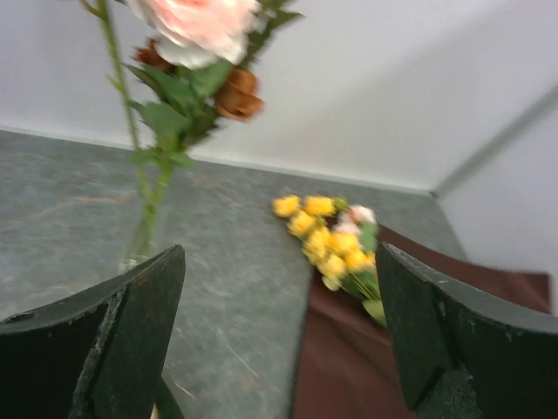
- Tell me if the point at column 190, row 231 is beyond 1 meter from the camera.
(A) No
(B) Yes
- (A) No
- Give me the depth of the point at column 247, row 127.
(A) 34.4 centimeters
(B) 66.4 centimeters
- (B) 66.4 centimeters
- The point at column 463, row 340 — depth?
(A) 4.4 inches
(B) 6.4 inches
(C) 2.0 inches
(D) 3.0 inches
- (D) 3.0 inches
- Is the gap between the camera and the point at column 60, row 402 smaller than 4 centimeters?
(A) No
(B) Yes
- (A) No
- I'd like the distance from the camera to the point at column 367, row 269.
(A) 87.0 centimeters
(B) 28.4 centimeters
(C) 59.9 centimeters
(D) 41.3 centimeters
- (C) 59.9 centimeters
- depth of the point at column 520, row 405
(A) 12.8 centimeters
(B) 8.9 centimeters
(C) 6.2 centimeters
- (C) 6.2 centimeters
